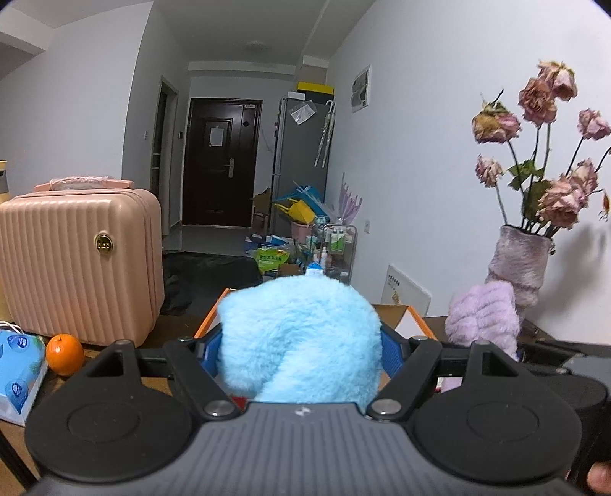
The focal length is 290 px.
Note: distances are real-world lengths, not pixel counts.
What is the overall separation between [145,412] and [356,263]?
2.009 meters

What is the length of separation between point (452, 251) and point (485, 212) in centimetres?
23.2

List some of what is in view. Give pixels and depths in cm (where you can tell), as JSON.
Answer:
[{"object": "pink suitcase", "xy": [80, 263], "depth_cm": 30.0}, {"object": "orange", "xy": [65, 354]}, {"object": "fluffy light-blue plush toy", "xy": [299, 340], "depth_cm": 11.8}]

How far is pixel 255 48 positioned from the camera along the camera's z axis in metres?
3.125

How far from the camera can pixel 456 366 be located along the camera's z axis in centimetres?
9.0

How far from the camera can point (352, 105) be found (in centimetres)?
214.1

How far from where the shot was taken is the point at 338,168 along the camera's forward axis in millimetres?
2551

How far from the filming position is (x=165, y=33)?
2202 millimetres

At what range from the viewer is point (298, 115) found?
269.3cm

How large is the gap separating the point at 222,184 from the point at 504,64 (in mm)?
4358

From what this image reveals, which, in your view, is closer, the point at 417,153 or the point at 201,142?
the point at 417,153

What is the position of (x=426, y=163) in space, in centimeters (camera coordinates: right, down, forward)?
(56.8, -42.4, 119.3)

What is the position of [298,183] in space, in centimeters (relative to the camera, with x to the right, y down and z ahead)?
(-5.3, -74.1, 291.4)

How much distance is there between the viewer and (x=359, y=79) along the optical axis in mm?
1929

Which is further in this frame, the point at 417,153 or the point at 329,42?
the point at 329,42

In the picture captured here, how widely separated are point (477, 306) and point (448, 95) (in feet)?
3.870

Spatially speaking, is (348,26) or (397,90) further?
(348,26)

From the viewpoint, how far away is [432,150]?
113.7 cm
